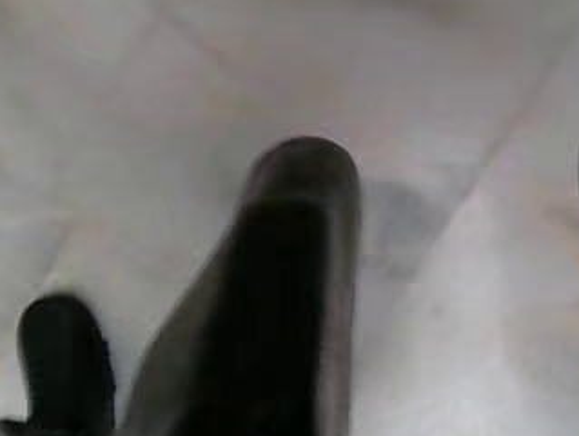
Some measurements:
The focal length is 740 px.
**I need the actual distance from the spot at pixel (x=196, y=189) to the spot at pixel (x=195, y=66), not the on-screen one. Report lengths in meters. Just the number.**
0.112

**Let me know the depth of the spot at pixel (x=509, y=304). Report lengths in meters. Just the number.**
0.640

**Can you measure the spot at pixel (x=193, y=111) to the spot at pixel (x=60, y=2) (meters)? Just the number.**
0.163

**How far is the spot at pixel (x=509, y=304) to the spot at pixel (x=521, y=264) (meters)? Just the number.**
0.037

